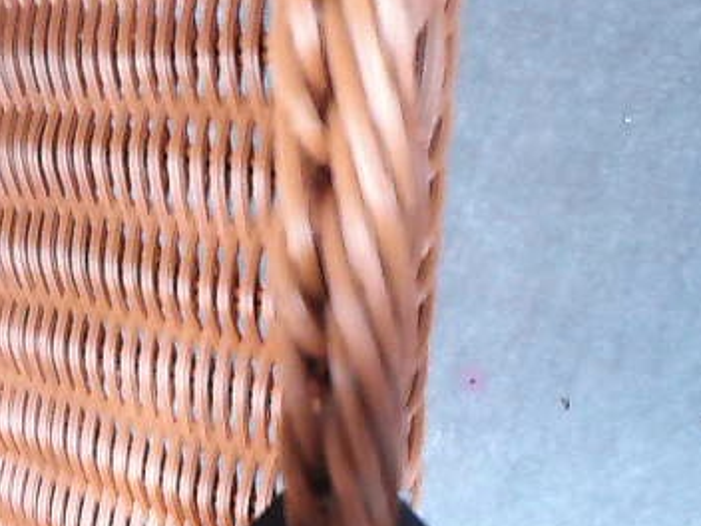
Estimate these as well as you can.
**need distance the spot at pixel (504, 449) to the spot at pixel (50, 377)
(1) 19.5 cm
(2) 75.1 cm
(3) 30.5 cm
(4) 47.9 cm**
(1) 19.5 cm

**need distance the spot at pixel (136, 445) to the spot at pixel (257, 8)
(1) 16.3 cm
(2) 46.6 cm
(3) 27.6 cm
(4) 9.7 cm**
(4) 9.7 cm

**need distance the spot at pixel (377, 246) to the spot at pixel (383, 152)**
1.0 cm.

**What's the range from the camera to the spot at pixel (383, 152)?
(1) 6.5 cm
(2) 9.6 cm
(3) 4.4 cm
(4) 3.0 cm**
(2) 9.6 cm

